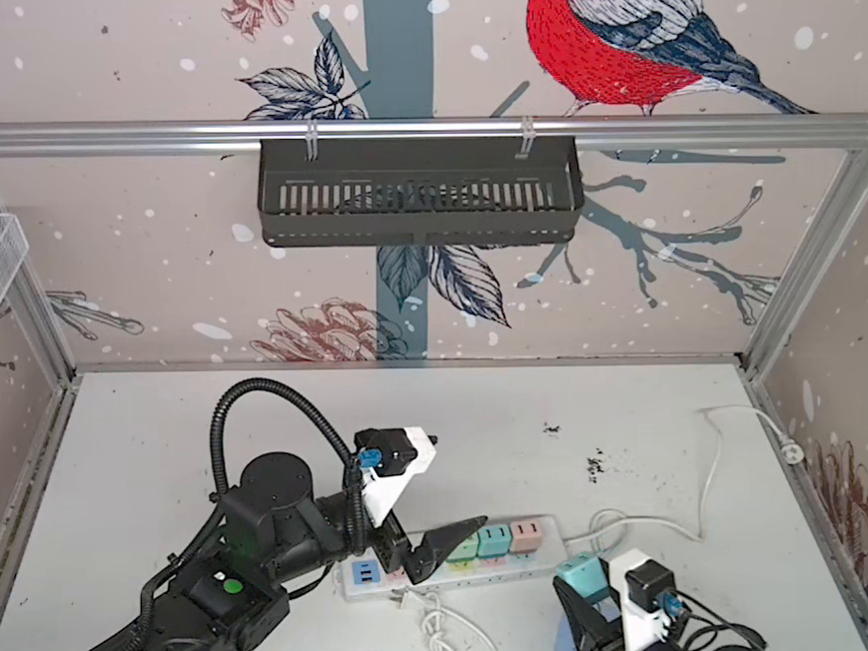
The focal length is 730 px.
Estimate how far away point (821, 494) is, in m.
1.107
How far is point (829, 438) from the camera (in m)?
1.064
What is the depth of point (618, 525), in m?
1.007
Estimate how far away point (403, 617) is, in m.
0.936
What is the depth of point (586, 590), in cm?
70.2
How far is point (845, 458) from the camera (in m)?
1.031
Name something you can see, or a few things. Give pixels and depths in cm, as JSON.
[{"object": "white power strip cable", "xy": [793, 454], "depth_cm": 114.4}, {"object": "white cube socket cable", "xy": [456, 639], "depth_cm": 92.3}]
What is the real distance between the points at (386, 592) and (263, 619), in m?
0.381
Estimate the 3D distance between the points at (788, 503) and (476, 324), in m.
0.544
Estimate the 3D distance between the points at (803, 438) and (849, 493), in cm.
13.2
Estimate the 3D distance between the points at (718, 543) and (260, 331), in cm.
77.6
